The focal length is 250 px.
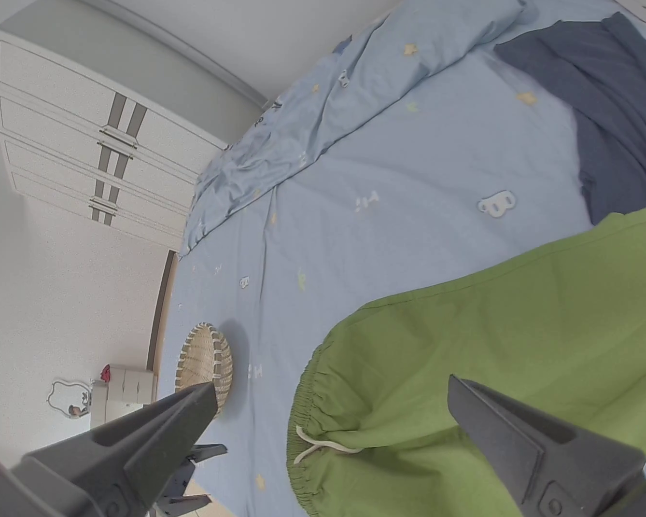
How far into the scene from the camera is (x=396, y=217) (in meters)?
0.395

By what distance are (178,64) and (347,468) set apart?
1.822 metres

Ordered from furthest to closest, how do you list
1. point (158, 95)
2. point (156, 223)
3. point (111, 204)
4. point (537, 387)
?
point (156, 223) > point (111, 204) > point (158, 95) > point (537, 387)

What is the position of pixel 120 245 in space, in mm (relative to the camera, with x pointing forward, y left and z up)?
(2088, 2021, 134)

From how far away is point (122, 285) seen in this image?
2.255m

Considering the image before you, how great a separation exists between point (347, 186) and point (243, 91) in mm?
1417

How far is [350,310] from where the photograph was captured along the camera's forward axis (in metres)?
0.399

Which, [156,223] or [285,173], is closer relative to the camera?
[285,173]

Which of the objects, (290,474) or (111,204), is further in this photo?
(111,204)

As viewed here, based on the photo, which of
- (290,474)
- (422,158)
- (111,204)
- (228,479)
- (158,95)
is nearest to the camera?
(290,474)

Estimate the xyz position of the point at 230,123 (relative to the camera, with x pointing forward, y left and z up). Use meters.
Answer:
(1.278, 0.526, 0.767)

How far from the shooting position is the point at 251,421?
1.551 feet

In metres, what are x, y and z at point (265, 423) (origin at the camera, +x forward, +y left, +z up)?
(0.445, 0.118, -0.334)

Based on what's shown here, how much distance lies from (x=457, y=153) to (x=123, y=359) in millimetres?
3585

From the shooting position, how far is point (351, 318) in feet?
1.195

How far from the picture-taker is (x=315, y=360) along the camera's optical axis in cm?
37.2

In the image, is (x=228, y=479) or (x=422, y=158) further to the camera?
(x=228, y=479)

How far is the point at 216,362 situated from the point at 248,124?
4.525ft

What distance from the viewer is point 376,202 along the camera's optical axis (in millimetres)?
435

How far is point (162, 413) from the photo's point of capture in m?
0.061

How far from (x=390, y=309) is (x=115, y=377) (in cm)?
328.2

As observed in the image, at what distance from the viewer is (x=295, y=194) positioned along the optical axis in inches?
24.81

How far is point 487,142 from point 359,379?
0.396 meters
